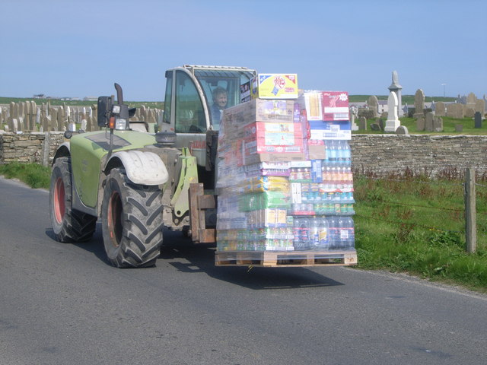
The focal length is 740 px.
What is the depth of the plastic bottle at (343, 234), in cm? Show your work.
Edges: (342, 216), (342, 248)
Physical span: about 33.3 cm
Span in pixels = 248 - 216 = 32 px
Distance = focal length * physical span / span in pixels = 740 * 33.3 / 32 = 770.1 cm
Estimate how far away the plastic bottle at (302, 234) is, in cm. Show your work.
Edges: (301, 217), (301, 250)
Physical span: about 34.1 cm
Span in pixels = 250 - 217 = 33 px
Distance = focal length * physical span / span in pixels = 740 * 34.1 / 33 = 764.7 cm
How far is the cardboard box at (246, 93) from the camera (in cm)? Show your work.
Edges: (245, 82), (246, 101)
Physical span: about 21.0 cm
Span in pixels = sqrt((246 - 245)^2 + (101 - 82)^2) = 19 px
Distance = focal length * physical span / span in pixels = 740 * 21.0 / 19 = 817.9 cm
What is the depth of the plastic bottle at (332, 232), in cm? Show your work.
Edges: (331, 216), (333, 249)
Physical span: about 34.5 cm
Span in pixels = sqrt((333 - 331)^2 + (249 - 216)^2) = 33 px
Distance = focal length * physical span / span in pixels = 740 * 34.5 / 33 = 773.6 cm
